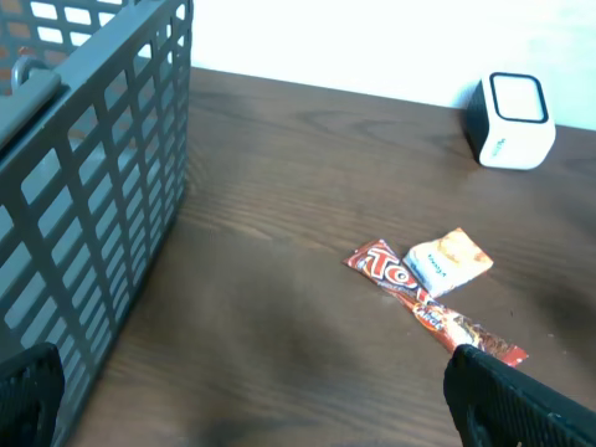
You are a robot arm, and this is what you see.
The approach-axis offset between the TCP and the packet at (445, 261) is 10.9 inches.
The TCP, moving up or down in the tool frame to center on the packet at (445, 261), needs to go 5.5 inches down.
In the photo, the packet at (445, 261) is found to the right of the gripper.
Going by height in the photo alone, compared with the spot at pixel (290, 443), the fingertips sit higher.
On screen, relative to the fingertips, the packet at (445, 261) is higher.
